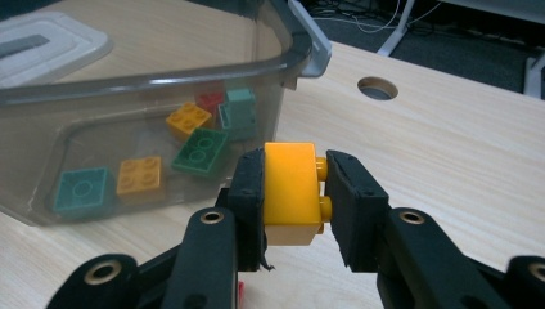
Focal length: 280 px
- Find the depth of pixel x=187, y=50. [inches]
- ~14 in.
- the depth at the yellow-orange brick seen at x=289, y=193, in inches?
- ~4 in.
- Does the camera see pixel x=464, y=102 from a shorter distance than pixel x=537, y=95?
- Yes.
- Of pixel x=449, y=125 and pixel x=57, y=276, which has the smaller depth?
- Pixel x=57, y=276.
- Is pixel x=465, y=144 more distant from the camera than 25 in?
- No.
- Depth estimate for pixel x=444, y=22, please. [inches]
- ~75 in.
